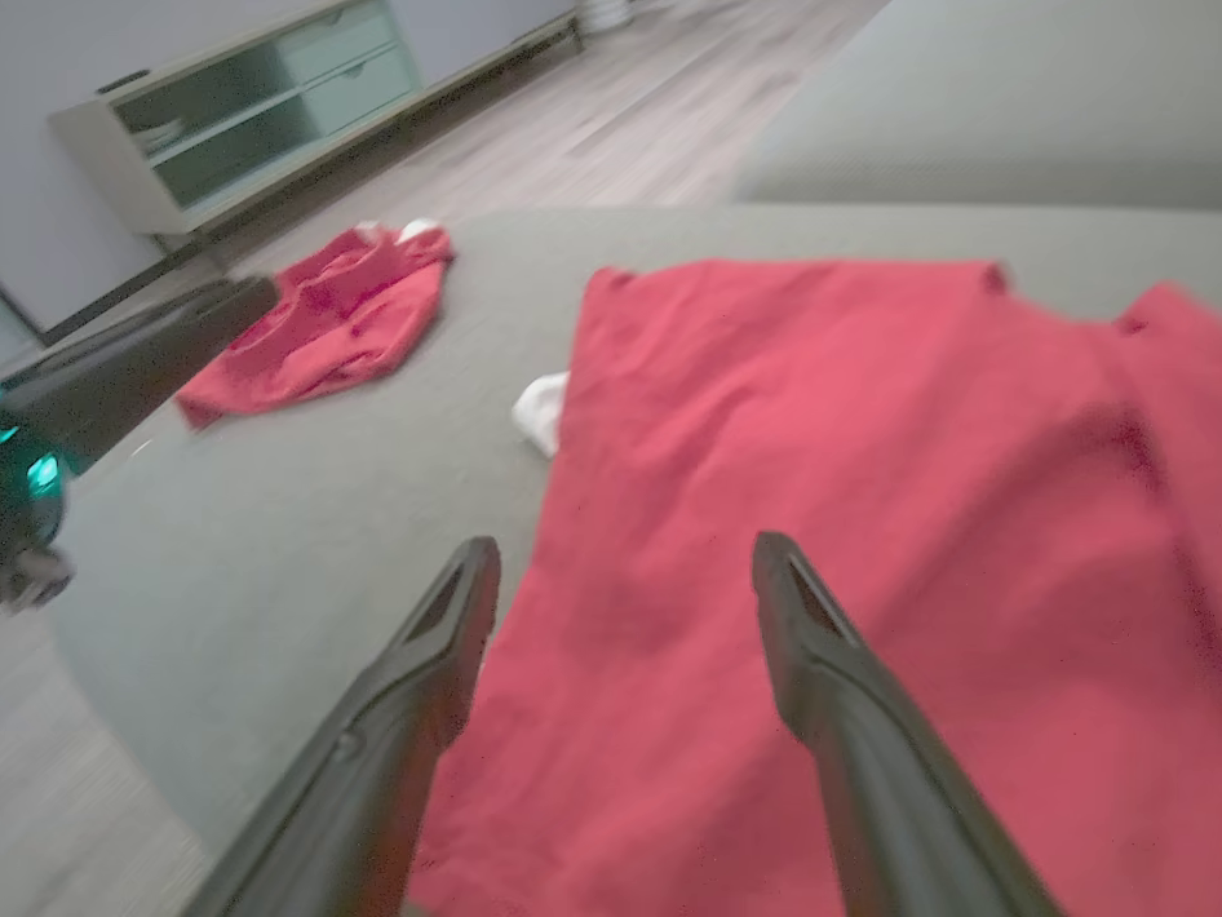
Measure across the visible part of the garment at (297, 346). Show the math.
Physical size ≈ 22.8 cm
Opposite edges: (186, 417), (451, 248)
Size in pixels = sqrt((451 - 186)^2 + (417 - 248)^2) = 314 px
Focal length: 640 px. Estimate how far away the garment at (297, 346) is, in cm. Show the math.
Distance = focal length * physical size / size in pixels = 640 * 22.8 / 314 = 46.5 cm
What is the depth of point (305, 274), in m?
0.468
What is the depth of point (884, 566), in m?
0.176
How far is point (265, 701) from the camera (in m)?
0.270
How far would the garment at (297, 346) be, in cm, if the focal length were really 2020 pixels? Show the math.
Distance = focal length * physical size / size in pixels = 2020 * 22.8 / 314 = 146.7 cm
